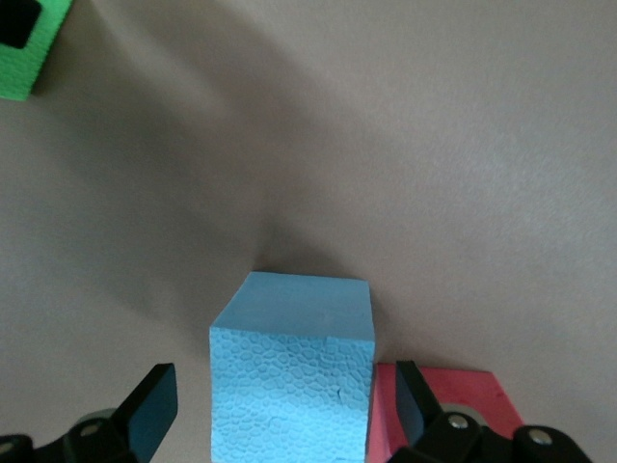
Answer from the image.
### Fingertips to the light blue cube @ x=294, y=370: how far in metres? Return JSON.
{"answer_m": 0.04}

